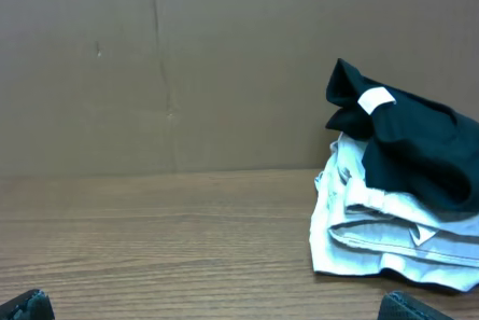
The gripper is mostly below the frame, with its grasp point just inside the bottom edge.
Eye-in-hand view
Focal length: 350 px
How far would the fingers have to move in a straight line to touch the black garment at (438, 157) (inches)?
That's about 11in.
